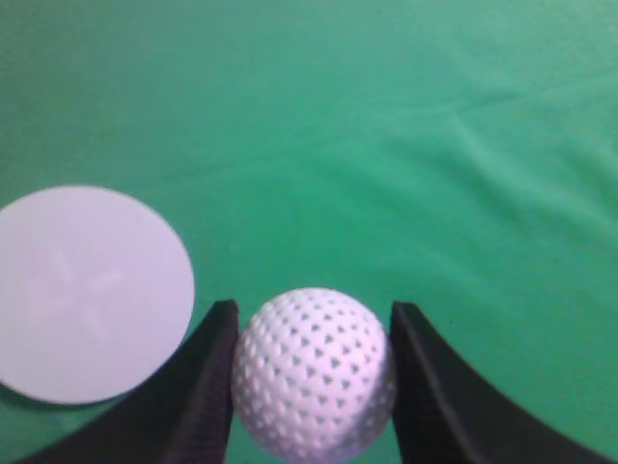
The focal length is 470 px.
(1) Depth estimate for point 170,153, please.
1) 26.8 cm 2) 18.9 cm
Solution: 1
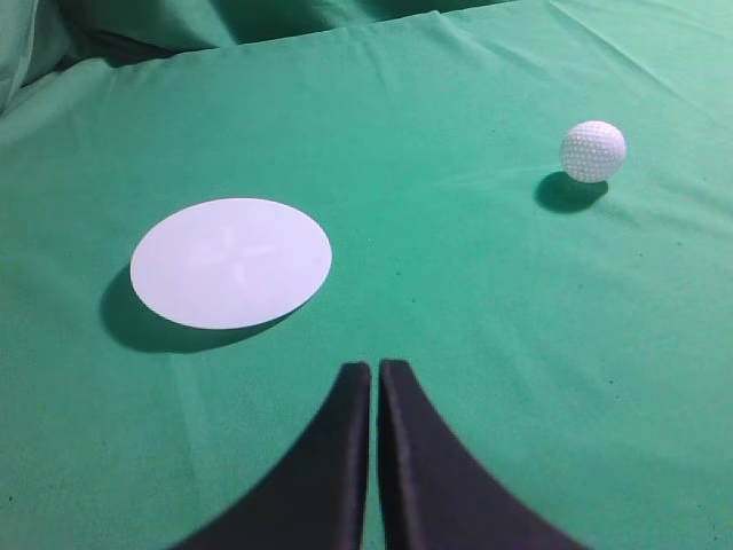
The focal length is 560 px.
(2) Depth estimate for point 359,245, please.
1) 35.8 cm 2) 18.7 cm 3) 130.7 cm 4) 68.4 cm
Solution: 1
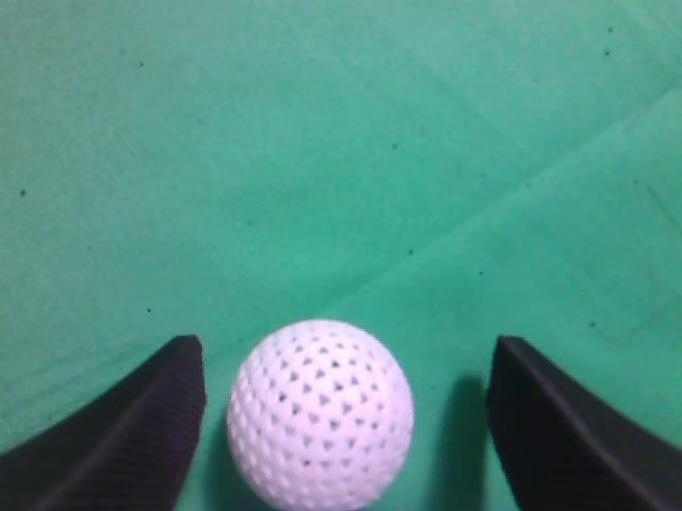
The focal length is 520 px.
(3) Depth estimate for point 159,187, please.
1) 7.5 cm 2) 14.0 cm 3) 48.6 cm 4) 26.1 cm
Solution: 2
